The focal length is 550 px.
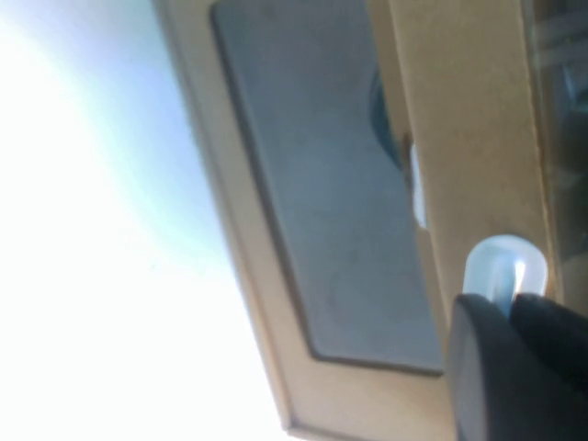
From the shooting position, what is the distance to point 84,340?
0.24 meters

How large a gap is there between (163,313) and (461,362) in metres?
0.19

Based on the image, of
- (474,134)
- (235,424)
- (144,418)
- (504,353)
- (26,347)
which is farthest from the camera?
(235,424)

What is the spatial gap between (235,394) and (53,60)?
0.631ft

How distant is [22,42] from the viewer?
0.740 ft

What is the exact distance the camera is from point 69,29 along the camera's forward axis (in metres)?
0.24

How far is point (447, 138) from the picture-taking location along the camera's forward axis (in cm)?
12.0

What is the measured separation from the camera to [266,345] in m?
0.33

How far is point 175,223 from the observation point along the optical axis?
0.925ft

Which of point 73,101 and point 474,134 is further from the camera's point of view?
point 73,101

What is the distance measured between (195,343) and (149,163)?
0.311ft

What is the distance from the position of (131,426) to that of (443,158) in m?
0.20

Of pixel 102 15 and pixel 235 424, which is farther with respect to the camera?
pixel 235 424

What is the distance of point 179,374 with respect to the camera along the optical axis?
27.9 cm

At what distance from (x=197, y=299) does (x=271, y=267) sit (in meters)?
0.04

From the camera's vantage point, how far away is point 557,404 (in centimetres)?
7.2

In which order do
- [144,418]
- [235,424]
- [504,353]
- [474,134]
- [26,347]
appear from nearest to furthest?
1. [504,353]
2. [474,134]
3. [26,347]
4. [144,418]
5. [235,424]

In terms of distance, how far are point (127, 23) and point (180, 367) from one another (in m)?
0.17

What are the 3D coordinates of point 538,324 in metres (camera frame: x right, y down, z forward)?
(0.044, 0.017, 0.098)

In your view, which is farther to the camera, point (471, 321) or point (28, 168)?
point (28, 168)

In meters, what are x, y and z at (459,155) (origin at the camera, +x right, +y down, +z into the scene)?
(0.037, -0.015, 0.120)

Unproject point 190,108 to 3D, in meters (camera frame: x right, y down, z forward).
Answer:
(-0.050, -0.062, 0.290)

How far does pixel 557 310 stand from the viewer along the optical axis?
10.3 centimetres
